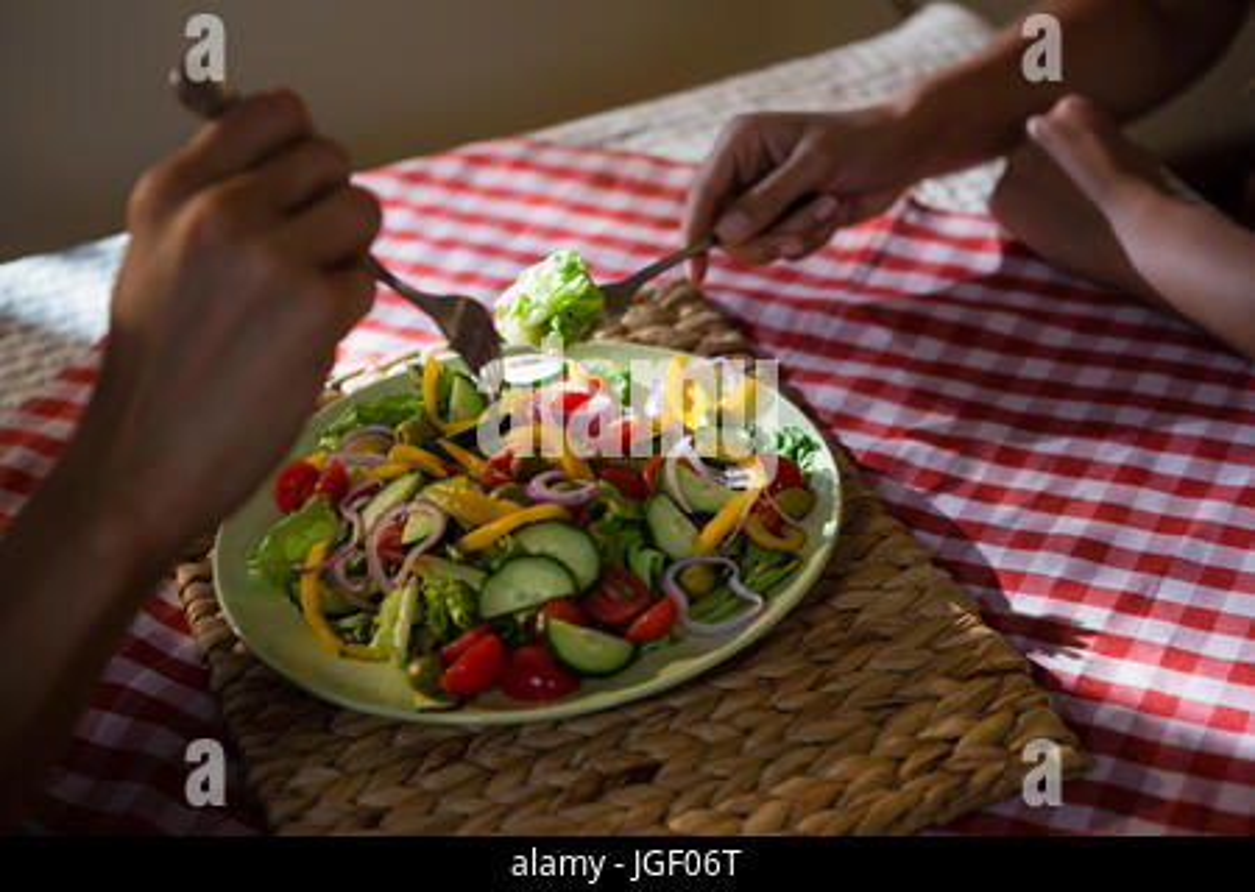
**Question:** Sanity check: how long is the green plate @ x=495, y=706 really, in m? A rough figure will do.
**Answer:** close to 0.25 m

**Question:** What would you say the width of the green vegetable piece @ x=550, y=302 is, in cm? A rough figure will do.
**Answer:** 5 cm or so.

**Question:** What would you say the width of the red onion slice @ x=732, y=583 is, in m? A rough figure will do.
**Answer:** Maybe 0.04 m.

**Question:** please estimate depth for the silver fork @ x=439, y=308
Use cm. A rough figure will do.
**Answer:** Roughly 98 cm.

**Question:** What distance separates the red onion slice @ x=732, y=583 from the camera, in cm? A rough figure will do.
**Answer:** Approximately 89 cm.

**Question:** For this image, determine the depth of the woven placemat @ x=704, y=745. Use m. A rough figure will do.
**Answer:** The woven placemat @ x=704, y=745 sits about 0.84 m away.

